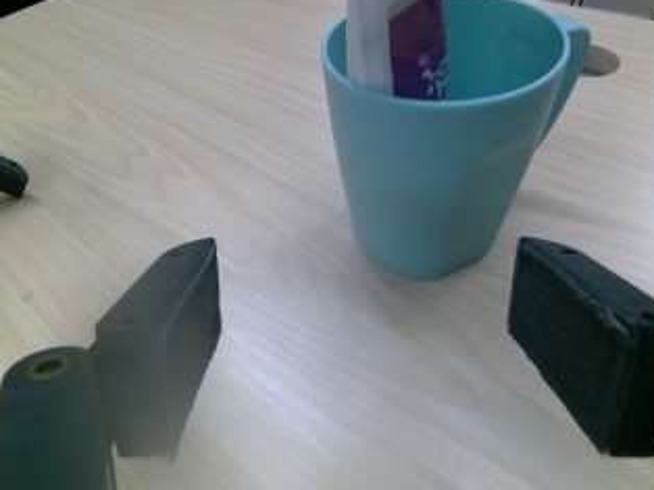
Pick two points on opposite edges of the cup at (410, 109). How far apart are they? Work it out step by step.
Physical size ≈ 8.4 cm
Endpoints: (322, 65), (526, 167)
Size in the image = √((526 - 322)² + (167 - 65)²) = 228 px
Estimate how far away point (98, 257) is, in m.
0.247
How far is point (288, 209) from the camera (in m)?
0.257
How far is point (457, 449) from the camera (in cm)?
16.6
